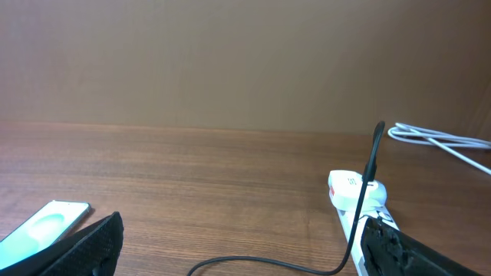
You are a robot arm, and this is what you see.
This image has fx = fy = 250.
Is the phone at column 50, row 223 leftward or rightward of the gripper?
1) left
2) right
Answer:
1) left
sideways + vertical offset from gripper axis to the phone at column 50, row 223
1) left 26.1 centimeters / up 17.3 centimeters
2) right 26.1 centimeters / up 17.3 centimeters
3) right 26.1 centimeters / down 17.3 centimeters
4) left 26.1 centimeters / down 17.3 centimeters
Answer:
4) left 26.1 centimeters / down 17.3 centimeters
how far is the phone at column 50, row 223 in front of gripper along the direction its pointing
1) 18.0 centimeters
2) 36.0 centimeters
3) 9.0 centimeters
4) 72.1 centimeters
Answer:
1) 18.0 centimeters
